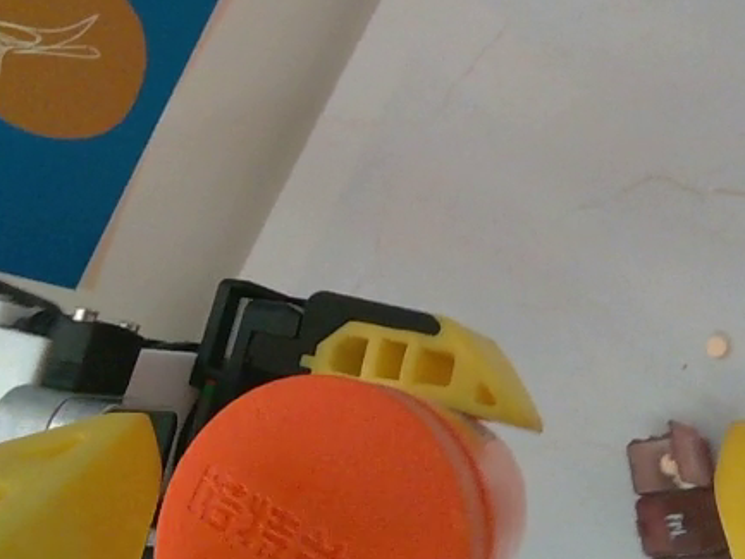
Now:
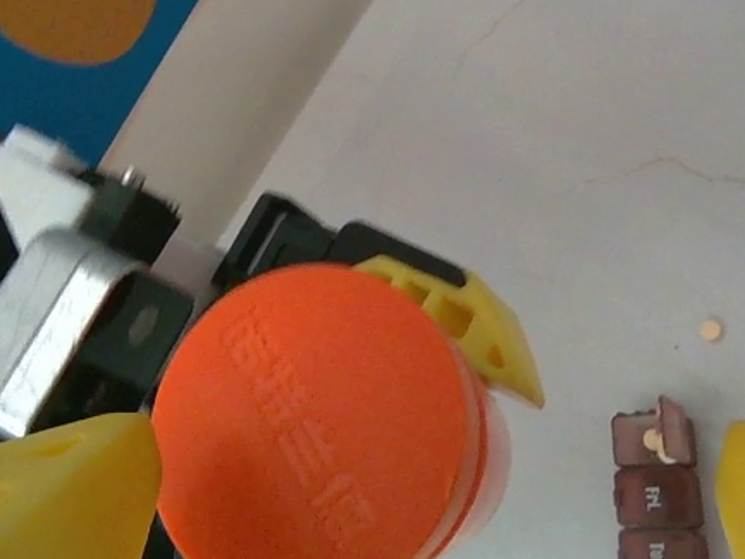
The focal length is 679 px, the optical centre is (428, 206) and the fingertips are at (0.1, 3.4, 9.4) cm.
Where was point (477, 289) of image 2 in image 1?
[454, 333]
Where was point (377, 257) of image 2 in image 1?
[348, 324]
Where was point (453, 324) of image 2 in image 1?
[437, 371]
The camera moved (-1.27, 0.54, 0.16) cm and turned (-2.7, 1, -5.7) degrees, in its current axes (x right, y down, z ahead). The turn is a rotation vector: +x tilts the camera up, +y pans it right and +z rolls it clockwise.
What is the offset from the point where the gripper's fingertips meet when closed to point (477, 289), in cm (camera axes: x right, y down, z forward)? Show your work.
Match in image 1: (454, 333)
Lens distortion: small
With the camera's turn undone = (454, 333) rotated by (2.7, -1, 5.7) degrees = (431, 302)
Shift in x = 431 - 477 = -46 px
Pixels from centre = 431 - 428 = 3 px
Depth = (focal length * move right - pixels from centre * move ahead) / shift = (679 * (-1.27) - 3 * 0.16) / (-46) = (-862.33 - 0.48) / (-46) = -862.81 / (-46) = 18.8 cm
Right of the camera = (x - centre x) * depth / focal length = (477 - 428) * 18.8 / 679 = 1.4 cm
Down from the camera = (y - centre y) * depth / focal length = (289 - 206) * 18.8 / 679 = 2.3 cm
Offset = (right, down, depth) - fingertips = (1.4, 2.3, 18.8) - (0.1, 3.4, 9.4) = (1.3, -1.1, 9.4) cm
Between the fingers? no
